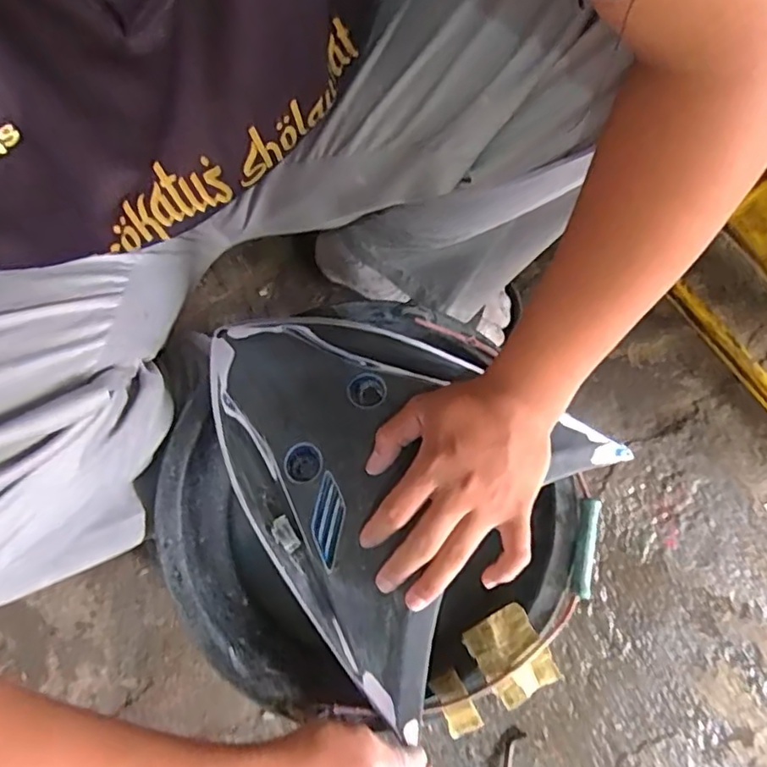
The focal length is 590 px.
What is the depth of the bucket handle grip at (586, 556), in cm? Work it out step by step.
Edges: (592, 498), (579, 599)
Physical size: about 7.8 cm
Apparent size = sqrt((592 - 579)^2 + (599 - 498)^2) = 102 px
Distance = focal length * physical size / apparent size = 590 * 7.8 / 102 = 45.1 cm
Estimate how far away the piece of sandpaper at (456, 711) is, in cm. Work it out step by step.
Edges: (440, 675), (470, 733)
Physical size: about 4.7 cm
Apparent size = sqrt((470 - 440)^2 + (733 - 675)^2) = 65 px
Distance = focal length * physical size / apparent size = 590 * 4.7 / 65 = 42.7 cm
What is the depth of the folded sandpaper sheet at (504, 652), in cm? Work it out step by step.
Edges: (486, 618), (534, 693)
Physical size: about 6.6 cm
Apparent size = sqrt((534 - 486)^2 + (693 - 618)^2) = 89 px
Distance = focal length * physical size / apparent size = 590 * 6.6 / 89 = 43.8 cm
